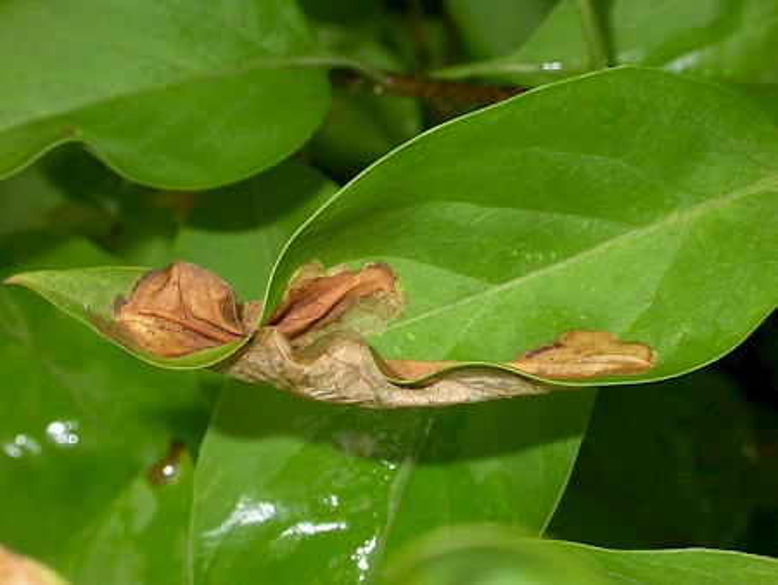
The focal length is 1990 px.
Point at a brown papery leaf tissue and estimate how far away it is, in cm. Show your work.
Position in the image: (339, 341)
Endpoints: (116, 310), (650, 367)
Size in pixels = √((650 - 116)² + (367 - 310)²) = 537 px
True size ≈ 4.6 cm
Distance from the camera = focal length × true size / size in pixels = 1990 × 4.6 / 537 = 17.0 cm
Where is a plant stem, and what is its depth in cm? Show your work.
Position in the image: (424, 87)
Endpoints: (331, 77), (522, 90)
Size in pixels = √((522 - 331)² + (90 - 77)²) = 191 px
True size ≈ 2.2 cm
Distance from the camera = focal length × true size / size in pixels = 1990 × 2.2 / 191 = 22.9 cm
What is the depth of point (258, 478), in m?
0.195
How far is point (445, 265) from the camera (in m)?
0.177
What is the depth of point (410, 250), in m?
0.176
